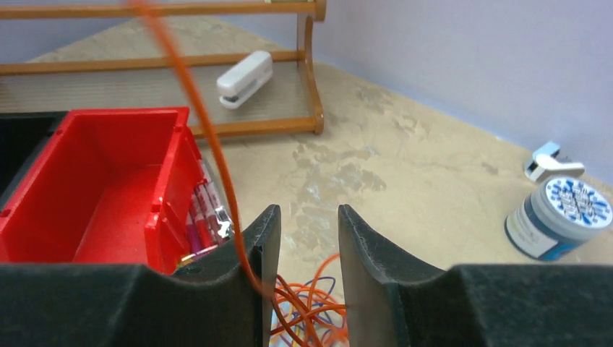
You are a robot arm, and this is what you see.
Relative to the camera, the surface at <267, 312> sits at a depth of 3.8 inches.
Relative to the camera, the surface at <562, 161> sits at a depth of 15.7 inches.
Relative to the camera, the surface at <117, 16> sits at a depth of 12.1 inches.
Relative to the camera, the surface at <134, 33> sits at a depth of 23.1 inches.
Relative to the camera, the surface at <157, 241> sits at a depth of 9.3 inches.
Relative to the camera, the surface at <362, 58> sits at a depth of 20.2 inches.
